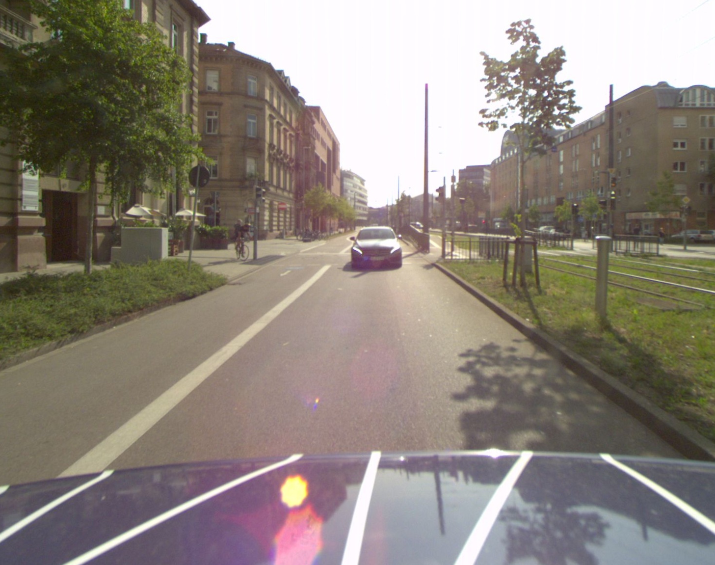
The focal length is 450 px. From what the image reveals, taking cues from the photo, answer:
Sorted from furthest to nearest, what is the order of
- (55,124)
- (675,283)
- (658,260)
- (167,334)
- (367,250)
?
(658,260), (367,250), (675,283), (55,124), (167,334)

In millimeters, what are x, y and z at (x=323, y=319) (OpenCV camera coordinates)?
(-595, 616, 8158)

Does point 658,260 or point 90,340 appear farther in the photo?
point 658,260

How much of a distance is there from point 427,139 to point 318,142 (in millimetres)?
47963

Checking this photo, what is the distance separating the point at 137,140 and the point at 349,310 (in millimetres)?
6340

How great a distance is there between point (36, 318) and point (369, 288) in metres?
6.82

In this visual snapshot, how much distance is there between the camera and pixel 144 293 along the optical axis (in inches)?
365

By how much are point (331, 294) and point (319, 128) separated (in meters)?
64.4

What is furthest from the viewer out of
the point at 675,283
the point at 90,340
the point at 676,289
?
the point at 675,283

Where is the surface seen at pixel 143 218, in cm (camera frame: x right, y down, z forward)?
(-951, -291, 2014)

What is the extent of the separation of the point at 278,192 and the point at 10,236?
31241 millimetres

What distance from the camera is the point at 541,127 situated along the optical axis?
8.85 meters

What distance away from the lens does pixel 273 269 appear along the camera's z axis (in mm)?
17026

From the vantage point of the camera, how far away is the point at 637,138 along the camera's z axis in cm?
5511

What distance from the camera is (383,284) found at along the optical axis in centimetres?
1216

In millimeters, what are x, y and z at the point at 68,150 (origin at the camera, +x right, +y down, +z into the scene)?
(-5772, -2663, 8966)

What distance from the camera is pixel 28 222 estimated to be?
44.5ft

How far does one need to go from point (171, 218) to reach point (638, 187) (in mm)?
57194

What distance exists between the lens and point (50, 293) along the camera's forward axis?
8147 mm

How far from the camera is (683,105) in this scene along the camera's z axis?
4989cm

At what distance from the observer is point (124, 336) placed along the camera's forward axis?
7.44 meters

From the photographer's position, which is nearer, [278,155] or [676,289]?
[676,289]

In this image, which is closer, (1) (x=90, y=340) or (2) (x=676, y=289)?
(1) (x=90, y=340)
